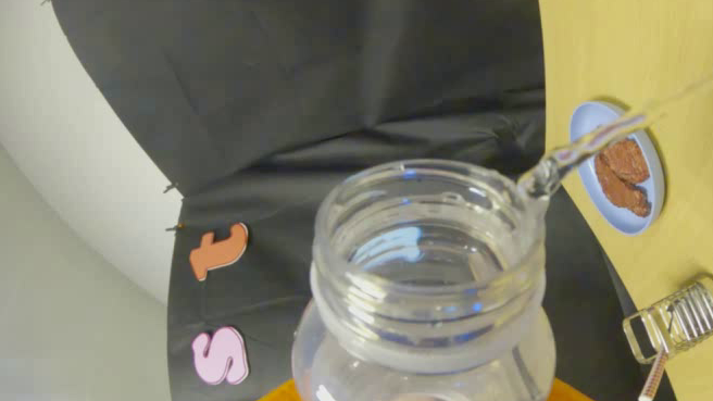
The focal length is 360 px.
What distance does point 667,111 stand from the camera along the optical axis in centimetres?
27.6

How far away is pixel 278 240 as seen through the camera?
1.139m

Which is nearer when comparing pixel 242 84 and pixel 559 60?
pixel 559 60

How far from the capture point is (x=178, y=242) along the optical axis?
4.871 ft

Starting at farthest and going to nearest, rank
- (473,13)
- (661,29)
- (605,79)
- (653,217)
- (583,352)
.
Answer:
1. (473,13)
2. (583,352)
3. (605,79)
4. (653,217)
5. (661,29)

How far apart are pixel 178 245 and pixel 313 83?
99.5cm

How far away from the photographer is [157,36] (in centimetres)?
102.5

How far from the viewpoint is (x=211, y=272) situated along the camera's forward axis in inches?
48.52

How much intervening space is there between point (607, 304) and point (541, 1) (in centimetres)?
67.9

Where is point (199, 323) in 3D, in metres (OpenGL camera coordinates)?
(-0.572, -0.469, -1.100)

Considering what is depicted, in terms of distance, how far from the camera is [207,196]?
1.521 m

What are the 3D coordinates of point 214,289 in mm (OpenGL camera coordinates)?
(-515, -344, -1161)

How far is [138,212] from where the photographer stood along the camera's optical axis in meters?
1.897

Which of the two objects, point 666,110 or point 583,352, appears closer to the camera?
point 666,110

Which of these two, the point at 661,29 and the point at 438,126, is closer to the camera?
the point at 661,29

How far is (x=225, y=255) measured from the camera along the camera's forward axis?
1.246m

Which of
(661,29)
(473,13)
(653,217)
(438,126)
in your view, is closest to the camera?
(661,29)

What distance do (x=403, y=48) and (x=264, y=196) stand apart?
77.0cm

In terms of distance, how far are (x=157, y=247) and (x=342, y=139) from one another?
1.681 m

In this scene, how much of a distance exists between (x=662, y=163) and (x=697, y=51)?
0.188 metres

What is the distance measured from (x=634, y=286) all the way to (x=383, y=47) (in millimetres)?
965

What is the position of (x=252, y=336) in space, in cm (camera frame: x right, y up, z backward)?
(-32.2, -44.2, -94.8)

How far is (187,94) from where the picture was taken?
1212 mm
